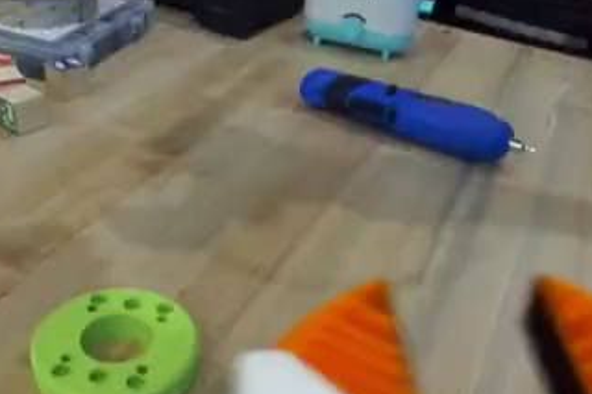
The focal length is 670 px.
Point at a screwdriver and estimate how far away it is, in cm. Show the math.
Location: (444, 124)
Opposite edges: (304, 78), (523, 151)
Span in the image = √((523 − 304)² + (151 − 78)²) = 231 px
Real span ≈ 22.2 cm
Depth = focal length × real span / span in the image = 670 × 22.2 / 231 = 64.4 cm
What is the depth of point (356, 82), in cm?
63.8
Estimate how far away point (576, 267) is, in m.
0.500
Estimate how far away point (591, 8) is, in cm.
153.7
